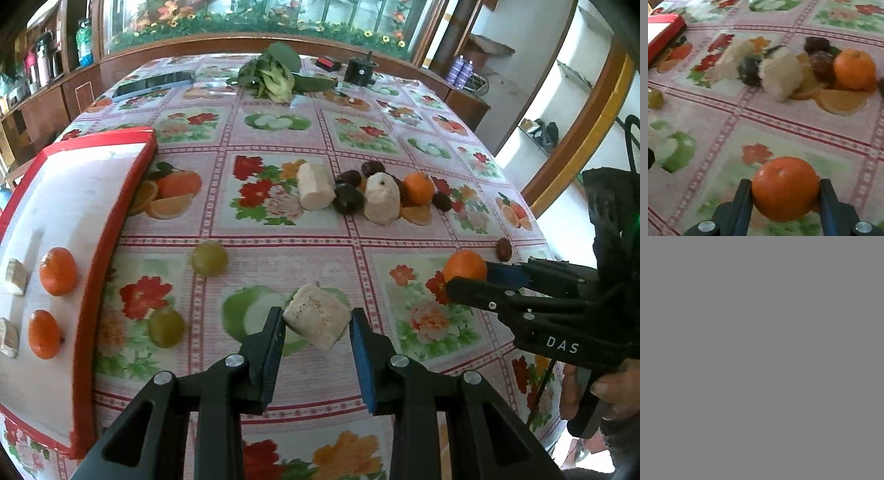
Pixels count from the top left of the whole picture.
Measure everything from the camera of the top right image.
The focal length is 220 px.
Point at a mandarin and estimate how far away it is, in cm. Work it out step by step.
Position in the image: (785, 189)
Edges: (751, 189), (819, 189)
Span in pixels = 819 − 751 = 68 px
True span ≈ 3.3 cm
Depth = focal length × true span ÷ span in pixels = 220 × 3.3 ÷ 68 = 10.7 cm
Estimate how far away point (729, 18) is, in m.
0.291
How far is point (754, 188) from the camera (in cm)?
10.5
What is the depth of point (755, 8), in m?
0.289
